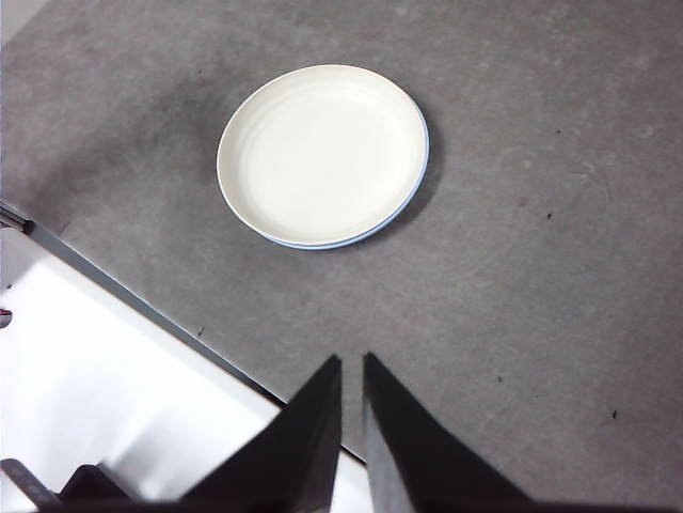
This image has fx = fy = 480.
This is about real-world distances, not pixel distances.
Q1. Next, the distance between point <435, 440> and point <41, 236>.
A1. 58.7 cm

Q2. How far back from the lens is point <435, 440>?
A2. 8.1 cm

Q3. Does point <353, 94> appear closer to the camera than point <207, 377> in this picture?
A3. no

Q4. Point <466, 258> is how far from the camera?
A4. 41.8 cm

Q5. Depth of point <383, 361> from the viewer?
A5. 40.2 cm

